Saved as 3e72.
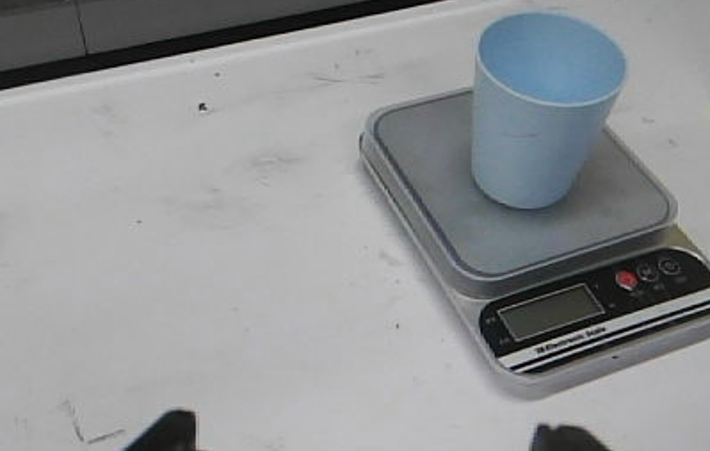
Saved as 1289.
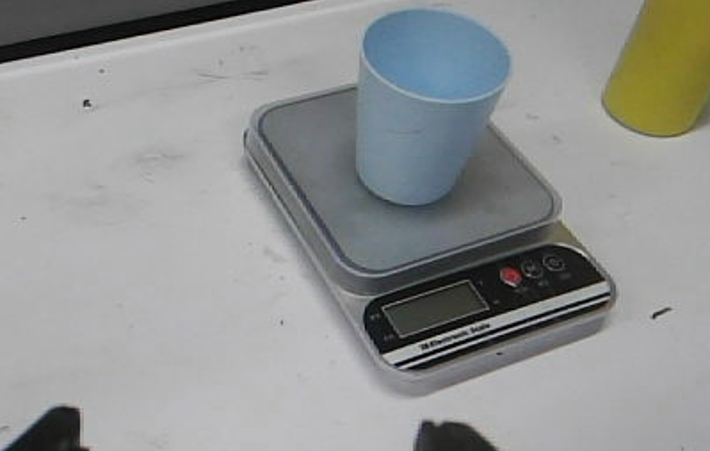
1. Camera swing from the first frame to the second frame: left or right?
right
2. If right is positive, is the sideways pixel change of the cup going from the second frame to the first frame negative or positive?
positive
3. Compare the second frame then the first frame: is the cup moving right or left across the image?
right
